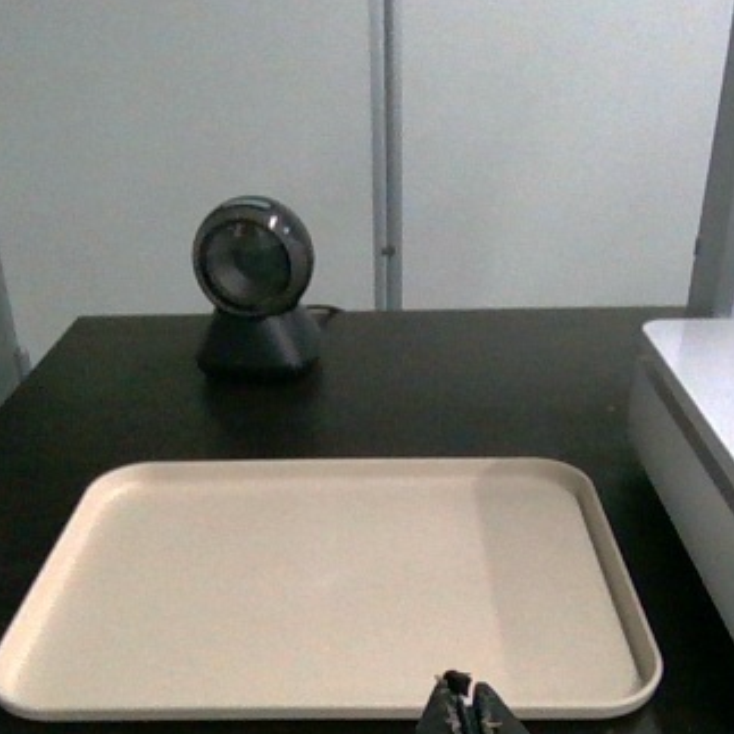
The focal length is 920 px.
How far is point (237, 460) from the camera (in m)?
0.611
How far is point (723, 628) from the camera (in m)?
0.442
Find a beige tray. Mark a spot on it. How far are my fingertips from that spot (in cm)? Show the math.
Where the fingertips would meet: at (459, 713), depth ≈ 10.0 cm
Beige tray: at (262, 587), depth ≈ 48.4 cm
Forward = object depth − fingertip depth = 48.4 − 10.0 = 38.4 cm
Right of the fingertips ≈ -7.1 cm
Down from the fingertips ≈ 2.0 cm
Straight-line distance = √(forward² + right² + down²) = √(38.4² + (-7.1)² + 2.0²) = 39.1 cm
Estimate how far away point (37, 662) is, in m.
0.435
